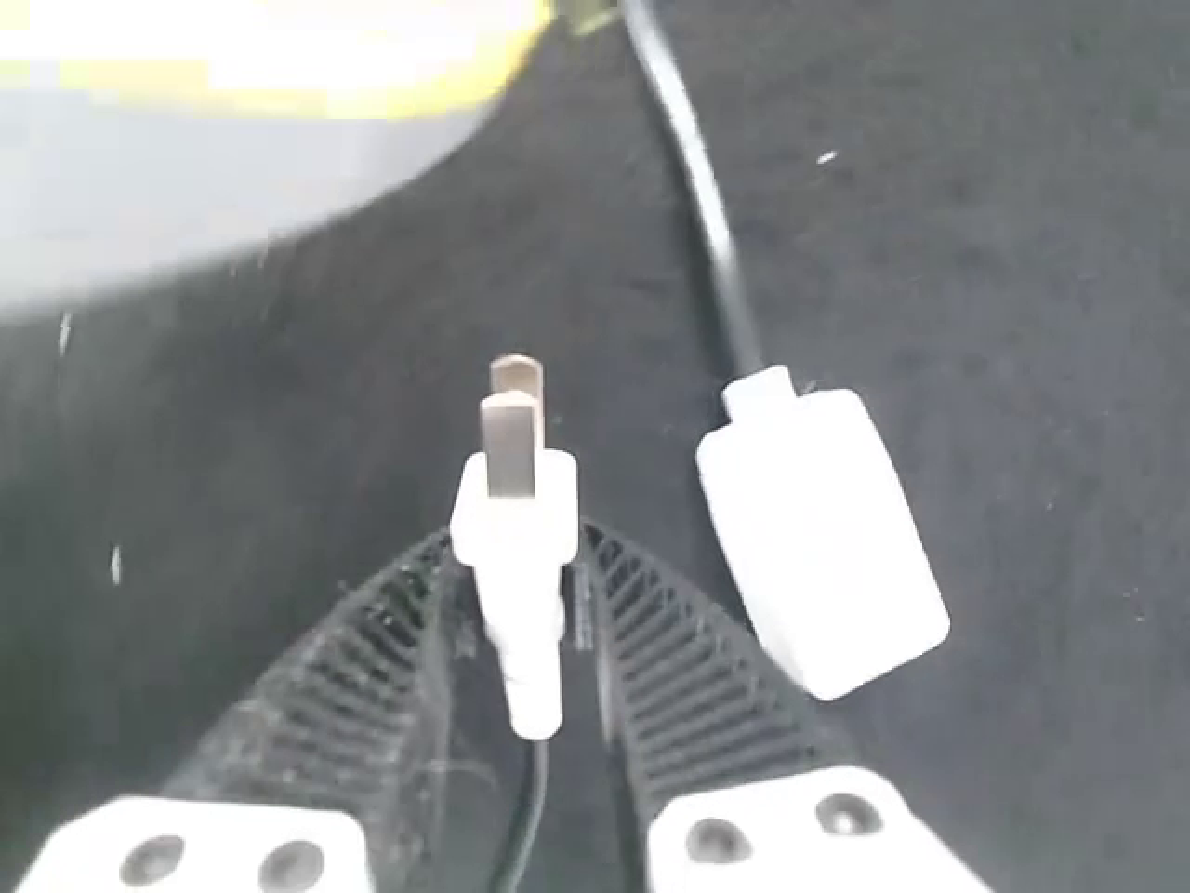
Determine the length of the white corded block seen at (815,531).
5.7 centimetres
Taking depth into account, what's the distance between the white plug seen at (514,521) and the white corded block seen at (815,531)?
6.1 centimetres
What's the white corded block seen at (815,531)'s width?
3.3 centimetres
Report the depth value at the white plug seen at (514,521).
10.8 centimetres
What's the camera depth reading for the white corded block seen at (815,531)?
14.5 centimetres
